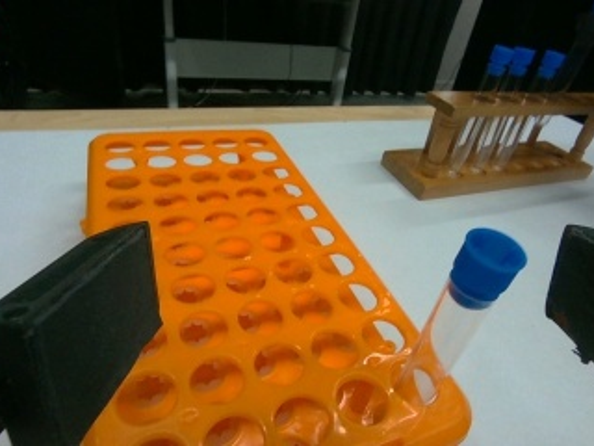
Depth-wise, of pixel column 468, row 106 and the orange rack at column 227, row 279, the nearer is the orange rack at column 227, row 279.
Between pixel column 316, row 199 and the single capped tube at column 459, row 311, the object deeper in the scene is pixel column 316, row 199.
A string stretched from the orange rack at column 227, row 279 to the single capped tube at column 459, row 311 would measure 101 millimeters.
